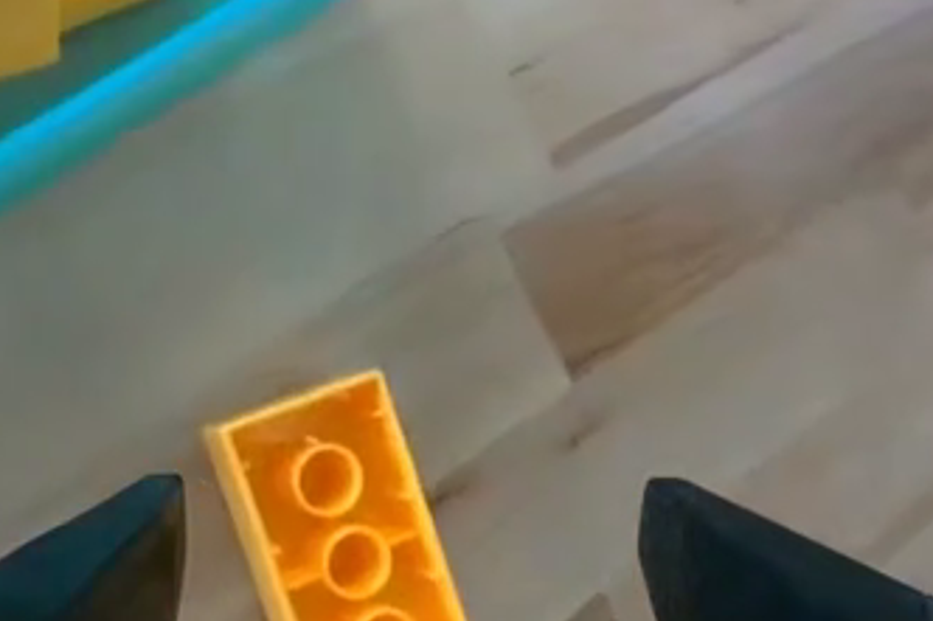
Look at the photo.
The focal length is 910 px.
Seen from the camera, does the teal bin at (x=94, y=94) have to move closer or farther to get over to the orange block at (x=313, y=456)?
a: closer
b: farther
b
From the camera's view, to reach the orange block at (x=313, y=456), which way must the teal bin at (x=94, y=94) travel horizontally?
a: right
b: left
a
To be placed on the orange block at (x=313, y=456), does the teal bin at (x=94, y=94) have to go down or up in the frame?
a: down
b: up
a
